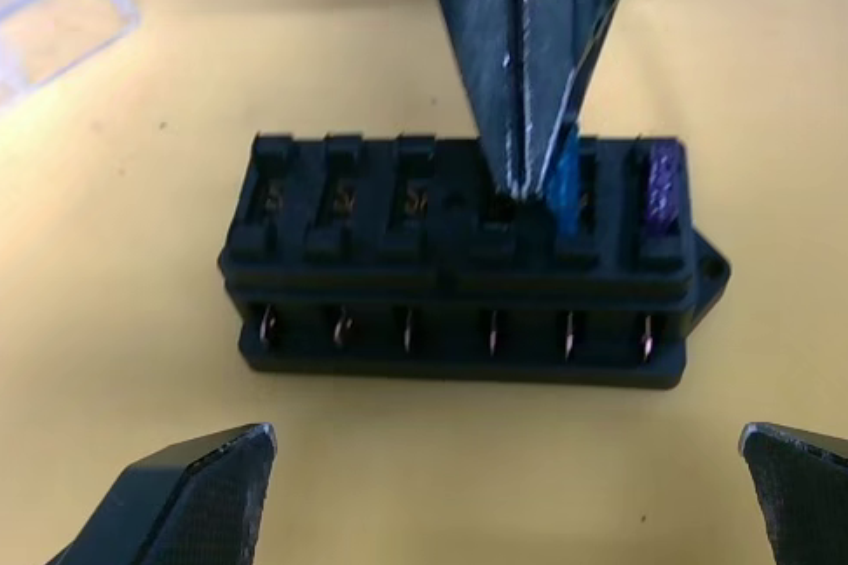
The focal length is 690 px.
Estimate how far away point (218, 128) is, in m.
0.18
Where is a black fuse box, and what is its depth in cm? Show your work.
Location: (377, 258)
Endpoints: (222, 254), (728, 265)
Size in pixels = √((728 - 222)² + (265 - 254)²) = 506 px
Real size ≈ 10.2 cm
Distance from the camera = focal length · real size / size in pixels = 690 · 10.2 / 506 = 13.9 cm
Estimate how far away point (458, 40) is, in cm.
11.1
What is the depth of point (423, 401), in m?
0.14
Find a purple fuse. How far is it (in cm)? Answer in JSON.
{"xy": [663, 163], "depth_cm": 12.7}
